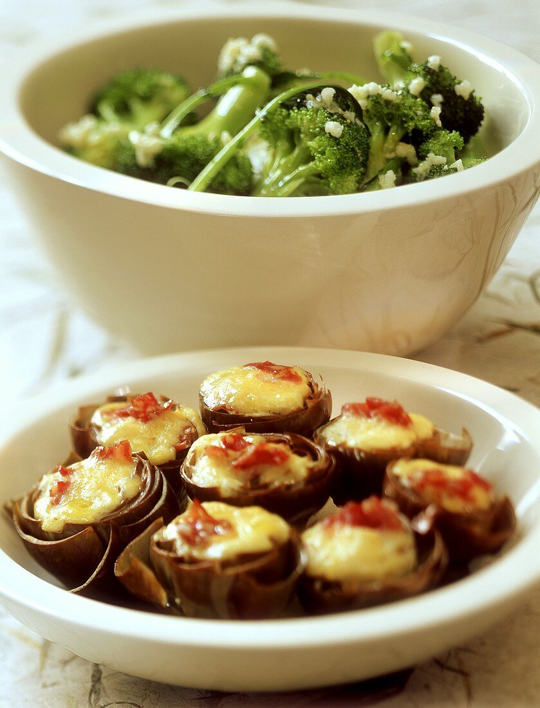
**Looking at the picture, what's the actual width of the broccoli floret located at (304, 143)?**
The broccoli floret located at (304, 143) is roughly 47 millimeters across.

**Guess the length of the broccoli floret located at (304, 143).**
The real-world length of the broccoli floret located at (304, 143) comes to approximately 80 millimeters.

**So how long's the melted cheese topping located at (235, 538)?**
In the real world, the longest dimension of the melted cheese topping located at (235, 538) is about 44 millimeters.

**Give me the range from the camera to the melted cheese topping located at (235, 538).**
From the lens, the melted cheese topping located at (235, 538) is about 413 millimeters away.

**Can you tell how far the broccoli floret located at (304, 143) is from the camera?**
The broccoli floret located at (304, 143) has a depth from the camera of 561 millimeters.

